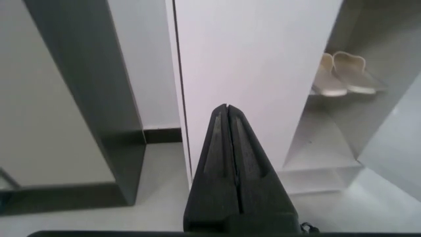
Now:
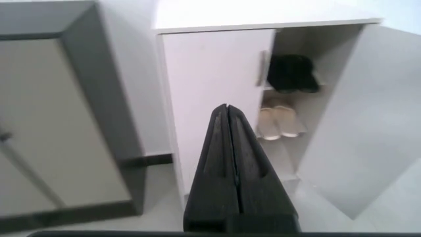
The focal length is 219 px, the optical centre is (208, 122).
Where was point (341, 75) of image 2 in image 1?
out of view
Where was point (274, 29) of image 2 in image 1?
out of view
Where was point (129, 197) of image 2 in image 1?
[112, 178]
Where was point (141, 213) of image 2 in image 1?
[134, 202]
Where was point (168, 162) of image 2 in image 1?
[176, 140]
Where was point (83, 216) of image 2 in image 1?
[53, 201]
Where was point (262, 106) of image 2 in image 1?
hidden
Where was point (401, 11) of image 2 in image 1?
out of view
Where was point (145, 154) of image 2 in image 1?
[143, 127]
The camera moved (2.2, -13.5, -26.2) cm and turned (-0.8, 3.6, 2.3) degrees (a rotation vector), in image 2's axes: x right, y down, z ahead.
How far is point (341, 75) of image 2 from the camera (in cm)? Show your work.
Same point in image 1: out of view, so can't triangulate
Estimated depth ≈ 58.4 cm
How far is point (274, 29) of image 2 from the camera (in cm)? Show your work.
Same point in image 1: out of view, so can't triangulate
Estimated depth ≈ 45.0 cm
